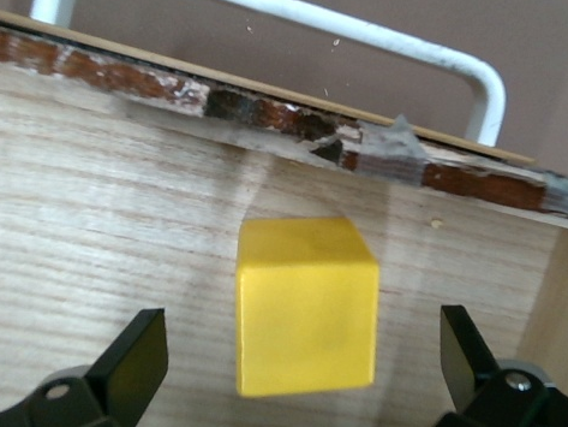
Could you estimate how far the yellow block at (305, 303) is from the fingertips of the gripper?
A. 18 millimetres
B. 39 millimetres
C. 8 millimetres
A.
